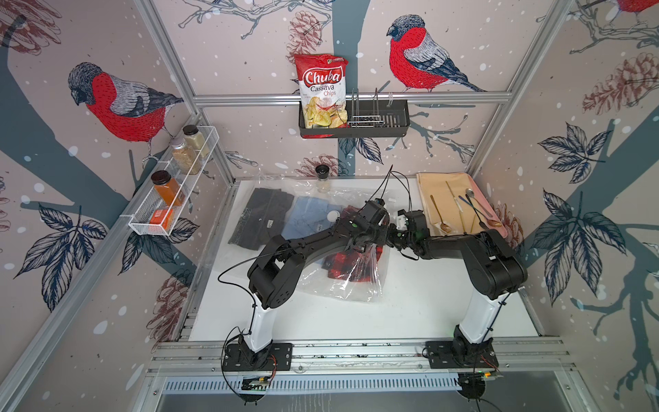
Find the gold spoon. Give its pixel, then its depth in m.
(432, 200), 1.142 m
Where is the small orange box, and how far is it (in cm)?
(158, 217), 67.9 cm
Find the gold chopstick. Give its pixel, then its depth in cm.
(461, 210), 109.7 cm
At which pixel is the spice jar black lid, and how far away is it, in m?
(194, 139), 0.820 m
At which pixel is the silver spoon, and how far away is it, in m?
(470, 193), 1.154 m
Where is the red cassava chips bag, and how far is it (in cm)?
(322, 78), 83.1 cm
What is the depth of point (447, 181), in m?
1.209
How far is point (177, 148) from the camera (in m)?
0.748
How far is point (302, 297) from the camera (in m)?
0.857
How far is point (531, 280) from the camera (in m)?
0.906
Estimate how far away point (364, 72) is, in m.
0.921
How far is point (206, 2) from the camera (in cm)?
74.6
